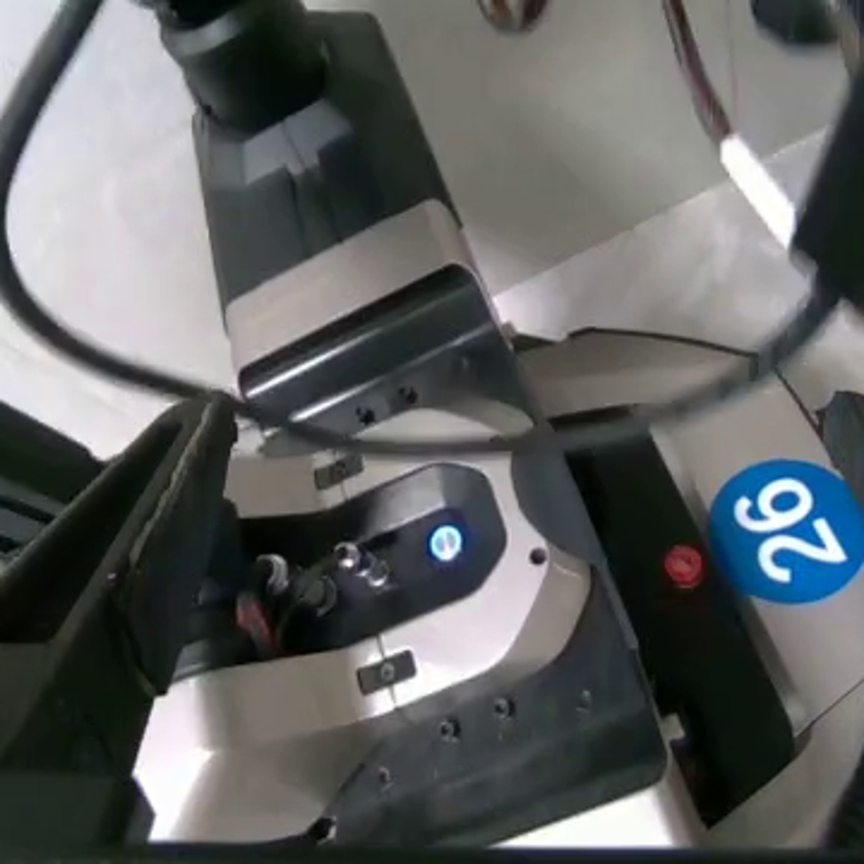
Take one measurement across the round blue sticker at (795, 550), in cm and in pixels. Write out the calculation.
True size ≈ 9.5 cm
Opposite edges: (754, 467), (819, 598)
Apparent size = √((819 - 754)² + (598 - 467)²) = 146 px
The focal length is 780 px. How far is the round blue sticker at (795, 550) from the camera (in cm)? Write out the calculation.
Depth = focal length · true size / apparent size = 780 · 9.5 / 146 = 50.8 cm
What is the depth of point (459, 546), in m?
0.381
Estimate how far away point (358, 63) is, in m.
0.519
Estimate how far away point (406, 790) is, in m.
0.362
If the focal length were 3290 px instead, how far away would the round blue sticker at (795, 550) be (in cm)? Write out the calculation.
Depth = focal length · true size / apparent size = 3290 · 9.5 / 146 = 214.1 cm
